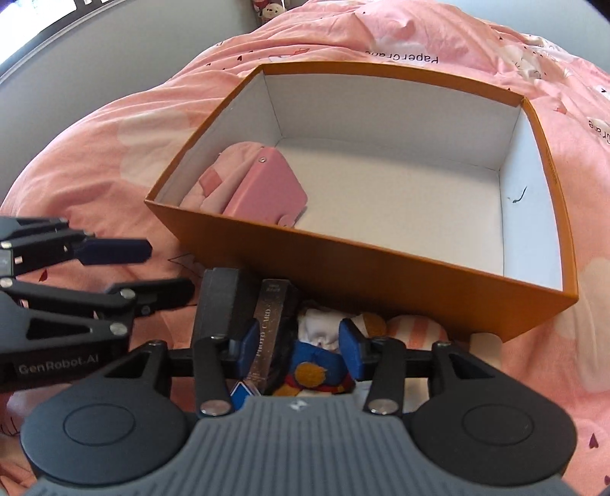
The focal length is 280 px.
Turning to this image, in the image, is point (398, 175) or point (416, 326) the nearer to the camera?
point (416, 326)

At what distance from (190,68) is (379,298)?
0.627 m

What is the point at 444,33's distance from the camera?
428 mm

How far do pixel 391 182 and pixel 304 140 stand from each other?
0.122 metres

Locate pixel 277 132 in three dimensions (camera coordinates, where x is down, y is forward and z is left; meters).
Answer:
(-0.157, 0.326, 0.031)

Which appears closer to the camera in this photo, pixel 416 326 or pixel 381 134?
pixel 416 326

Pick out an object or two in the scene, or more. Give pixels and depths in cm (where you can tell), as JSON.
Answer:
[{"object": "dark photo-card book", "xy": [268, 328]}, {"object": "pink wallet", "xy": [266, 191], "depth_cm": 23.6}, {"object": "grey box", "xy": [217, 301]}, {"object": "open orange box", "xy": [343, 263], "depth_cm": 15.4}, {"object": "folded pink cloth", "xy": [213, 179], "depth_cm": 22.4}, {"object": "striped plush", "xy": [415, 328], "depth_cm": 16.8}]

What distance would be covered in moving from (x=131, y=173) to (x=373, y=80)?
263 mm

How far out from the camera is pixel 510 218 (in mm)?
216

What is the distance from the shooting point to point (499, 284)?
0.380ft

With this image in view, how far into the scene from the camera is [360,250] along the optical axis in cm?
13.7

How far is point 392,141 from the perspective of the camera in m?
0.298

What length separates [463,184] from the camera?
27.0 cm

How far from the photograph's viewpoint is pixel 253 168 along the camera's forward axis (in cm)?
23.0

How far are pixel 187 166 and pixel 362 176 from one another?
0.591 ft

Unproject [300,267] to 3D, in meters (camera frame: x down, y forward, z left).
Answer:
(0.005, 0.178, 0.001)

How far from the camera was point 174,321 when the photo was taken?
0.695ft

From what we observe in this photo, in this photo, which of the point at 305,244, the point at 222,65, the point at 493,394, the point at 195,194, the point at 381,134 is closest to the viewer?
the point at 493,394
